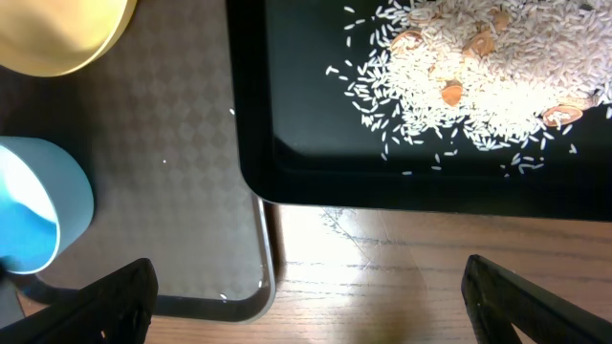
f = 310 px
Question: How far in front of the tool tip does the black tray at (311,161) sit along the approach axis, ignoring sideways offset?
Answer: 13.9 centimeters.

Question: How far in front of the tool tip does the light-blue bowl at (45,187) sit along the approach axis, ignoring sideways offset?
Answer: 13.0 centimeters.

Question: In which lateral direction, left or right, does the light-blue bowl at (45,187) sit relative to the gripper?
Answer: Left.

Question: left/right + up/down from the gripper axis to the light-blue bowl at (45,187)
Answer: Left: 19.3 centimeters, down: 3.6 centimeters.

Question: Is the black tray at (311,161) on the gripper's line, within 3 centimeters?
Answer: Yes.

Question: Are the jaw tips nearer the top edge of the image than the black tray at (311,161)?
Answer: No.

